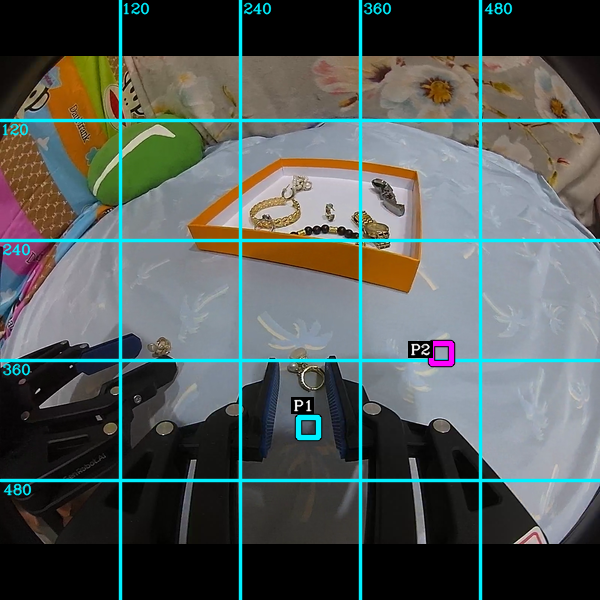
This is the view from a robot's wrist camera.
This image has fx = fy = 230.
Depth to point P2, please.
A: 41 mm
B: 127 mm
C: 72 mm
B

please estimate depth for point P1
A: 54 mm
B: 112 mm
B

